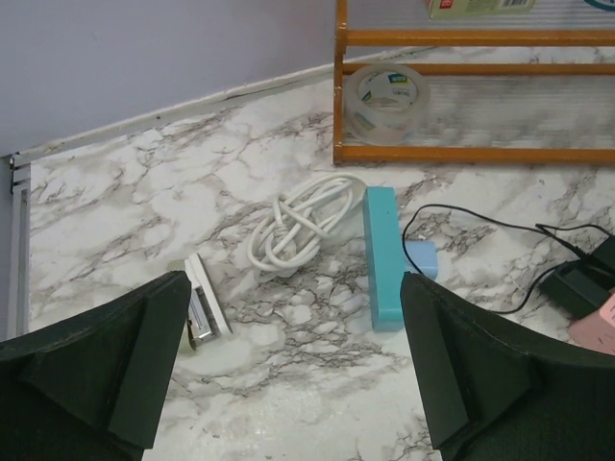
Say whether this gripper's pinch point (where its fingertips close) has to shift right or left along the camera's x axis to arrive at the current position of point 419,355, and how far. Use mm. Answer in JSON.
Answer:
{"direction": "right", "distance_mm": 43}

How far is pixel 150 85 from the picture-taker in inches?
21.39

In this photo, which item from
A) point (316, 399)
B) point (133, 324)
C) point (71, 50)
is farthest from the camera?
point (71, 50)

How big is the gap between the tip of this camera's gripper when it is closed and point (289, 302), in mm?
278

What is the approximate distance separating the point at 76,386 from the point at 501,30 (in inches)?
18.53

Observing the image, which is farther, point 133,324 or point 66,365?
point 133,324

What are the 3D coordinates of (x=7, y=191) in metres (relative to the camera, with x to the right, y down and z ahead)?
(-0.434, -0.062, 0.533)

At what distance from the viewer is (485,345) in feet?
0.258

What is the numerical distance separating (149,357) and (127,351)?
0.58 inches

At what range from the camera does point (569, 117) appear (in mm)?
538

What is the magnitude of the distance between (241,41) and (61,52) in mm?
230

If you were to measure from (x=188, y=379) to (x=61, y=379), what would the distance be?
343 mm

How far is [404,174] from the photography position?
501mm

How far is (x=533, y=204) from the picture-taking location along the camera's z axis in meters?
0.472

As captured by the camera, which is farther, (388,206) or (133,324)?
(388,206)

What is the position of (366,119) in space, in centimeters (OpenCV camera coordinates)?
(7.0, -14.5, 47.2)

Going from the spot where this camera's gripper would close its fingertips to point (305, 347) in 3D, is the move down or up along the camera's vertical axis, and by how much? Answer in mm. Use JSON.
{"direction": "down", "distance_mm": 99}

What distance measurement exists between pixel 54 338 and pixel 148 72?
21.28 inches

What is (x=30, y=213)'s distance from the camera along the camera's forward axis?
0.493 m

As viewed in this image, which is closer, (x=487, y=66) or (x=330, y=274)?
(x=330, y=274)

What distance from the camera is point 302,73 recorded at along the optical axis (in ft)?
1.957

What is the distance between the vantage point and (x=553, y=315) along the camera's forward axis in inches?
15.90

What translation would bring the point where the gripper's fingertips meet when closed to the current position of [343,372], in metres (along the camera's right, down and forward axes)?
(0.040, 0.121, 0.234)

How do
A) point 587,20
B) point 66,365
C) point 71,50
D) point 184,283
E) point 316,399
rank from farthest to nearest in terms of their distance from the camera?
1. point 71,50
2. point 587,20
3. point 316,399
4. point 184,283
5. point 66,365

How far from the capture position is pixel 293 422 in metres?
0.363

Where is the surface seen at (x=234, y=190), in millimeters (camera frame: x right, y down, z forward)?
(-100, -59, 497)

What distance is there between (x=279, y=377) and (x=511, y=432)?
0.339 m
